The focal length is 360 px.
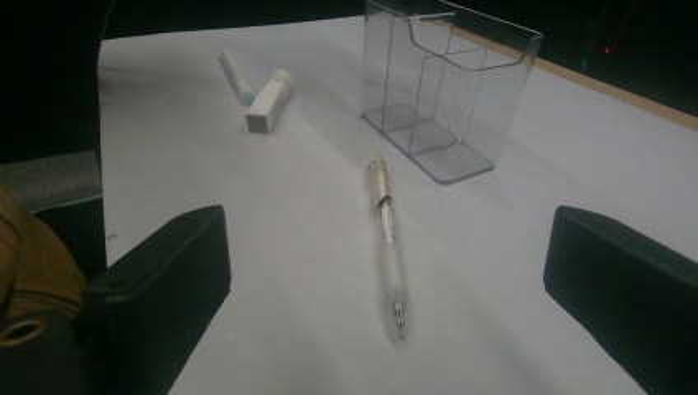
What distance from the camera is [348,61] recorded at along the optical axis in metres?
0.460

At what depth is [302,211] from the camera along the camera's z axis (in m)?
0.238

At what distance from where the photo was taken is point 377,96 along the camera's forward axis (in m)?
0.305

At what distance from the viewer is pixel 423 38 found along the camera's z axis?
0.937ft

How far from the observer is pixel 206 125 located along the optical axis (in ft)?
1.046

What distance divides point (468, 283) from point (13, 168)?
69.92 inches

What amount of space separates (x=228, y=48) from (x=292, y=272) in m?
0.389

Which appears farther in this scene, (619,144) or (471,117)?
(619,144)

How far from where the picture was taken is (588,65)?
1819mm

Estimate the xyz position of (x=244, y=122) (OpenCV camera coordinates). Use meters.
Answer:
(-0.095, -0.068, 0.326)

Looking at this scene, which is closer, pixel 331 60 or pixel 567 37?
pixel 331 60

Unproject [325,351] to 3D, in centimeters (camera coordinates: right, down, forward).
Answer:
(-1.1, 7.1, 16.5)

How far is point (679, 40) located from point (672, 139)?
5.562 ft

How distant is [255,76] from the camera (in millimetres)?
408

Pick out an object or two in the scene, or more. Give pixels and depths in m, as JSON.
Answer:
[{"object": "pen", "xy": [387, 239], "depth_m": 0.215}]

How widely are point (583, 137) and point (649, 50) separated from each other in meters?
1.814

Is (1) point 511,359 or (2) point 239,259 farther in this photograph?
(2) point 239,259

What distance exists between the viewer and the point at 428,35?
0.285m
